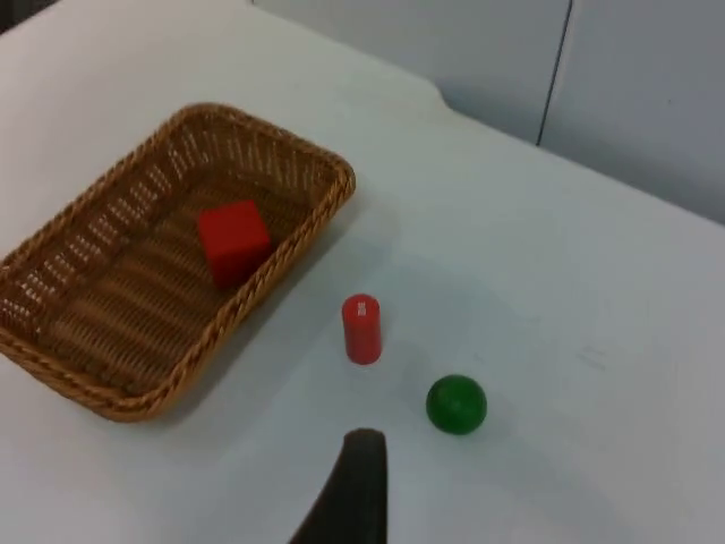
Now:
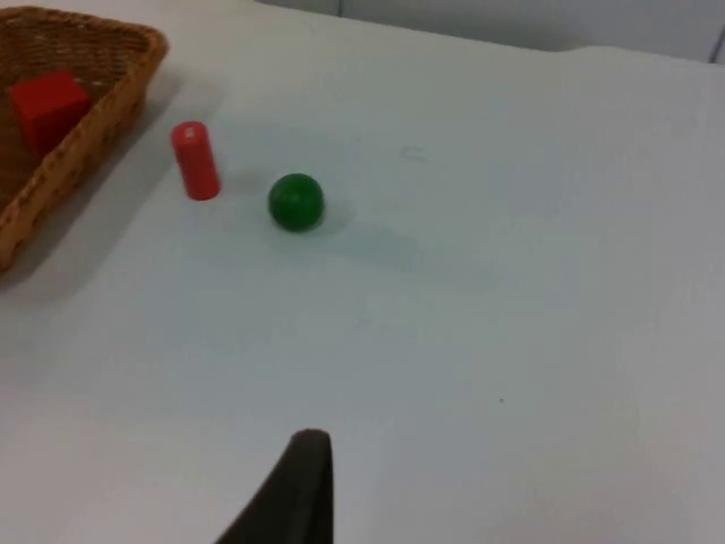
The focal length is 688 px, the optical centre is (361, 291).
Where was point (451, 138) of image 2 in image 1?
[640, 342]
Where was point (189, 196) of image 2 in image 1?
[350, 359]
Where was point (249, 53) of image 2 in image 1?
[436, 179]
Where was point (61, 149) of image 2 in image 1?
[236, 302]
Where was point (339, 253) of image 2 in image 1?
[491, 471]
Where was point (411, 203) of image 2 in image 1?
[581, 422]
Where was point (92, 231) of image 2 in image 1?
[248, 379]
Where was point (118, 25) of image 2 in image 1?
[312, 151]
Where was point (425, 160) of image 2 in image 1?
[606, 366]
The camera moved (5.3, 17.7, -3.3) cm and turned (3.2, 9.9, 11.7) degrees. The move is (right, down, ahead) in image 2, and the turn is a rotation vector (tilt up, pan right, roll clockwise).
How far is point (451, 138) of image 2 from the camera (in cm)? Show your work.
In image 1: (640, 342)
Lens distortion: small
Corrected for the turn = (640, 342) rotated by (-3.2, -9.9, -11.7) degrees = (519, 334)
Parallax in y = 334 − 138 = 196 px
Pixels from centre = 334 − 291 = 43 px
Depth = (focal length × move down − pixels from centre × move ahead) / parallax = (688 × 17.7 − 43 × (-3.3)) / 196 = (12177.6 − (-141.9)) / 196 = 12319.5 / 196 = 62.9 cm
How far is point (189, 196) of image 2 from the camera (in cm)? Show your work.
In image 1: (350, 359)
Lens distortion: small
Corrected for the turn = (350, 359) rotated by (-3.2, -9.9, -11.7) degrees = (248, 412)
Parallax in y = 412 − 196 = 216 px
Pixels from centre = 412 − 291 = 121 px
Depth = (focal length × move down − pixels from centre × move ahead) / parallax = (688 × 17.7 − 121 × (-3.3)) / 216 = (12177.6 − (-399.3)) / 216 = 12576.9 / 216 = 58.2 cm
